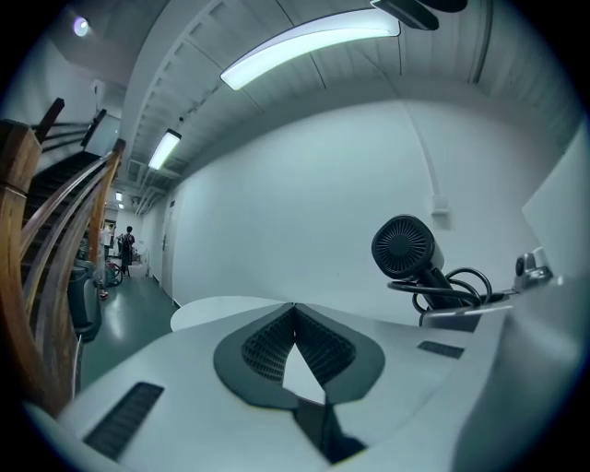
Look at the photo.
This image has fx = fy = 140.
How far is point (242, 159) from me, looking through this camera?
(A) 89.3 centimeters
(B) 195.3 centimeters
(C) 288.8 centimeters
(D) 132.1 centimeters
D
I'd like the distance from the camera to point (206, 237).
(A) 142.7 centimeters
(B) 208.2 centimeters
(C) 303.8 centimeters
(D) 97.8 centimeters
A
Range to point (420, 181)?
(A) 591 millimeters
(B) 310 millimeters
A
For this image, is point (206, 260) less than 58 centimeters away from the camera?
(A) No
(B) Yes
A
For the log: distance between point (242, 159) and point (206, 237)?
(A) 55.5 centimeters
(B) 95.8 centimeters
B
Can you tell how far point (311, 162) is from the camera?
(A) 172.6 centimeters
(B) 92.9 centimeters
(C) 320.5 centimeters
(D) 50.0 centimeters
B
